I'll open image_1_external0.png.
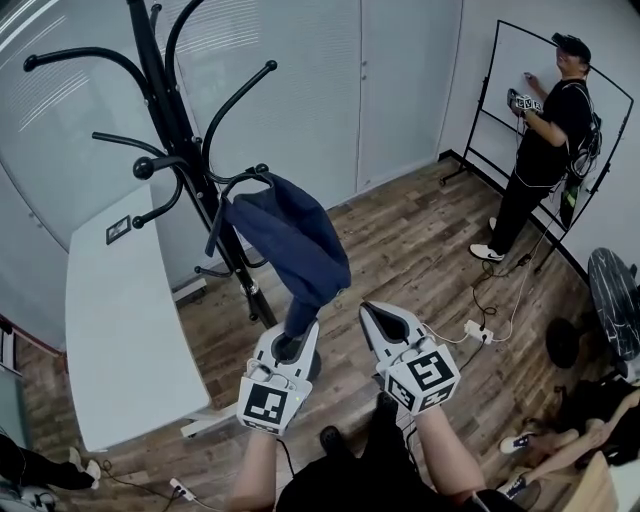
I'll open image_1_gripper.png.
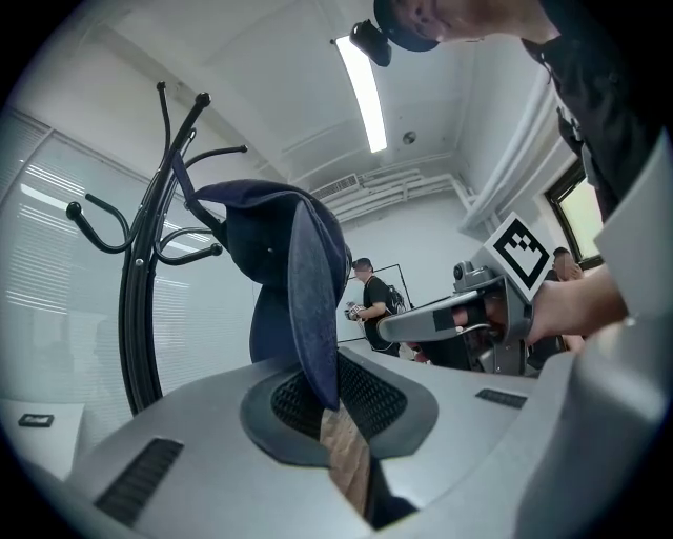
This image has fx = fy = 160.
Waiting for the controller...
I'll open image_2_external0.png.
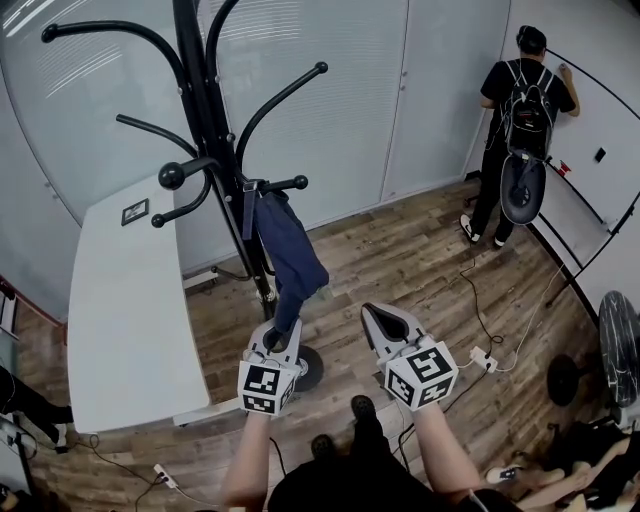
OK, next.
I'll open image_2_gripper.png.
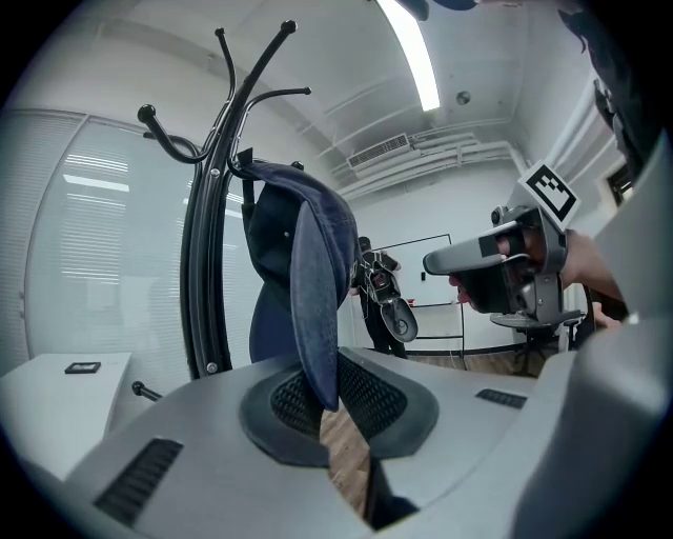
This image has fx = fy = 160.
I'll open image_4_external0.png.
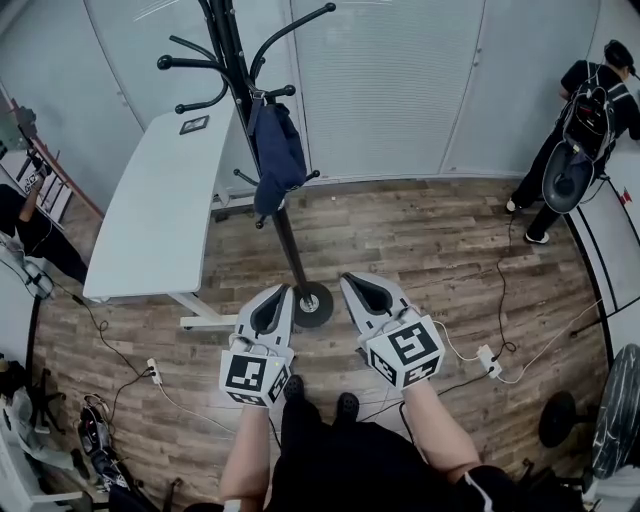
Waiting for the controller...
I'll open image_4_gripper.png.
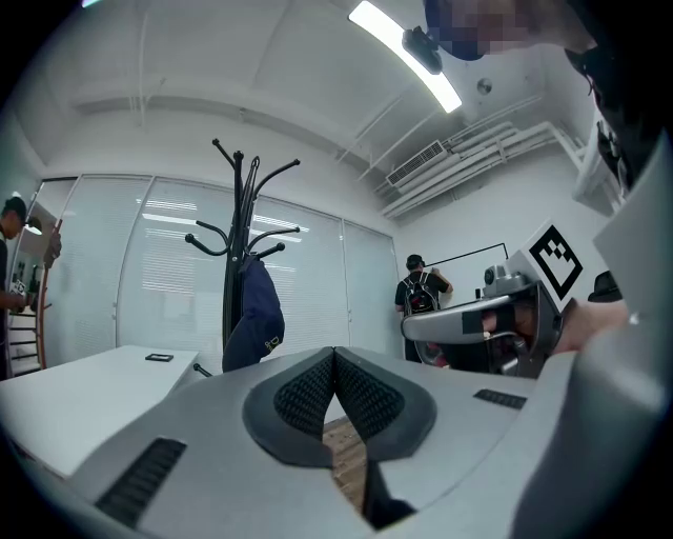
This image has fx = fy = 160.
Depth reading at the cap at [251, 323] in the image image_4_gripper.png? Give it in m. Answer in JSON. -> {"answer_m": 0.26}
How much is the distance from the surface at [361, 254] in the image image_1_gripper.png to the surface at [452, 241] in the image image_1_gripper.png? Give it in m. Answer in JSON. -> {"answer_m": 1.49}
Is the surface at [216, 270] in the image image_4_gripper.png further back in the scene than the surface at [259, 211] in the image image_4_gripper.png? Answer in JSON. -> {"answer": false}
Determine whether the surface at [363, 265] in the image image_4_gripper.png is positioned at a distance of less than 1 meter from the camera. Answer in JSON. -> {"answer": false}
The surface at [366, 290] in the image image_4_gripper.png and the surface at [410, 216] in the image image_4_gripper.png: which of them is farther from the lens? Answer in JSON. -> {"answer": "surface at [410, 216] in the image image_4_gripper.png"}
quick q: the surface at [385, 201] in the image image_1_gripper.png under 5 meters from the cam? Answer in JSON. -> {"answer": true}
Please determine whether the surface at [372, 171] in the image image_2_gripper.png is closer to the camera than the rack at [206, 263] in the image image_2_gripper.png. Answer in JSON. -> {"answer": false}
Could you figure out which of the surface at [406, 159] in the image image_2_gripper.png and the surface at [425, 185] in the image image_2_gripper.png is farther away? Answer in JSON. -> {"answer": "surface at [425, 185] in the image image_2_gripper.png"}
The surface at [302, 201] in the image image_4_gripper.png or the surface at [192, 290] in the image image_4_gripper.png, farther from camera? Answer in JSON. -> {"answer": "surface at [302, 201] in the image image_4_gripper.png"}
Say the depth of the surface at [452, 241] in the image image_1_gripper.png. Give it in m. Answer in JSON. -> {"answer_m": 2.13}
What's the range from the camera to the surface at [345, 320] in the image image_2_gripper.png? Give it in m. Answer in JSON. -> {"answer_m": 2.36}
